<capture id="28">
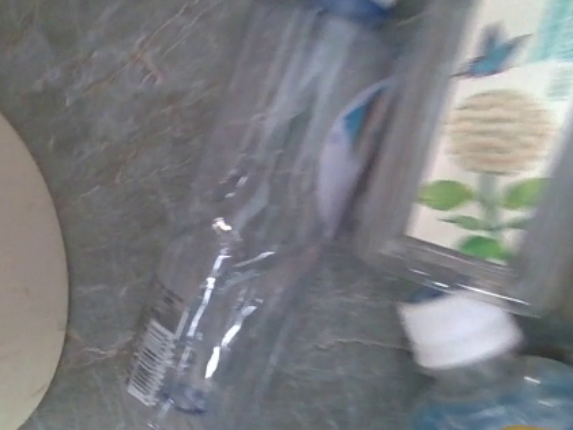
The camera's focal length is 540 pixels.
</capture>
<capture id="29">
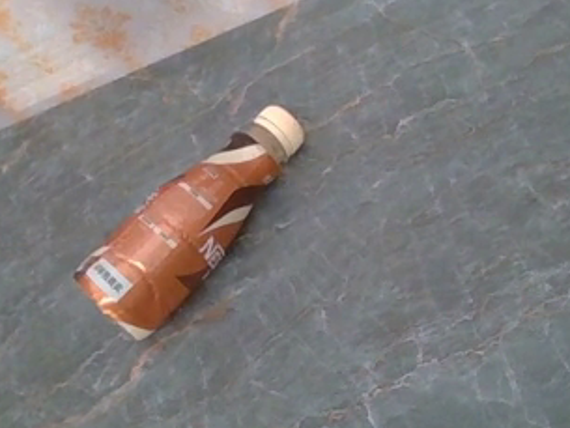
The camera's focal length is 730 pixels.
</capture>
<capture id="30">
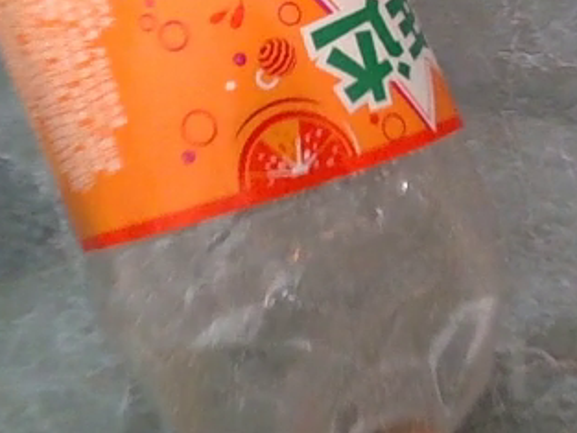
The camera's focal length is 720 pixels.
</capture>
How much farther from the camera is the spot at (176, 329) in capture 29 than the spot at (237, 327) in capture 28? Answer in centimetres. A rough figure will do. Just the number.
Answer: 26
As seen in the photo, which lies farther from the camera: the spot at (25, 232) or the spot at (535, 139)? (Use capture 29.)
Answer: spot at (25, 232)
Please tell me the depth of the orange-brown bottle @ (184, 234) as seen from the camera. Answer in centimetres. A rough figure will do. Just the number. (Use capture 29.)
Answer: 42
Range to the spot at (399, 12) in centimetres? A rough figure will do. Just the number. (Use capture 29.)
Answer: 49
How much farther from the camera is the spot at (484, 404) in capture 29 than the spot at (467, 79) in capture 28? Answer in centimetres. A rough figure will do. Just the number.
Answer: 18
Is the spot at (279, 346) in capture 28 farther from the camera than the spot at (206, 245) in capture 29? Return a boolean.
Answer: False
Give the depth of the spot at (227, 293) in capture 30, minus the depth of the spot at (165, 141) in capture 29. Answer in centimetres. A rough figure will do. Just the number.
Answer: -46
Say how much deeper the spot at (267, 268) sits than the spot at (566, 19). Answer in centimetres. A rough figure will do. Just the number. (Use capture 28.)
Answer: 4
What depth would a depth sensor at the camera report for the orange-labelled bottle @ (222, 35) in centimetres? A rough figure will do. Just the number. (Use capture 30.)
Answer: 8
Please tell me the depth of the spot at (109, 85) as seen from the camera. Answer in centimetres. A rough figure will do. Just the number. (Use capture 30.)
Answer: 9
